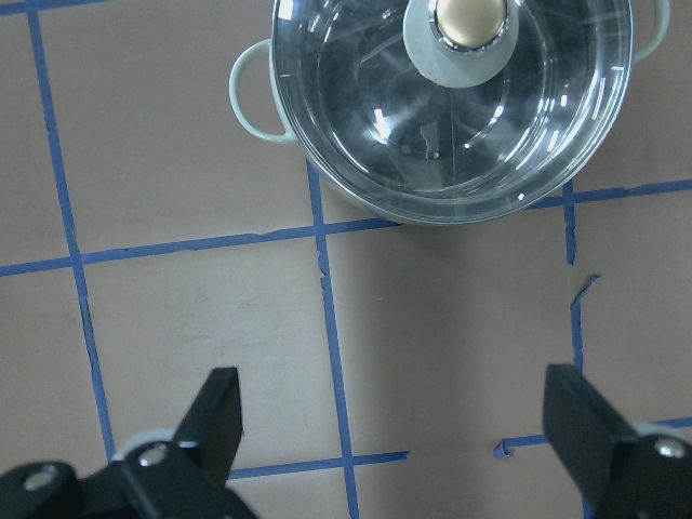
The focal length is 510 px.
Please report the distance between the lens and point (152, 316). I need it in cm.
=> 49.4
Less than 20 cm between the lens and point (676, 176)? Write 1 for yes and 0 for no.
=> 0
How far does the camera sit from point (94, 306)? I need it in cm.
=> 49.3
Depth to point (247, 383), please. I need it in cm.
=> 50.1
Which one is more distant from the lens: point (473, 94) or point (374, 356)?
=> point (374, 356)
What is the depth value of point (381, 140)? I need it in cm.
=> 41.7
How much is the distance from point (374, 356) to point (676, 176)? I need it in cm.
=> 33.4
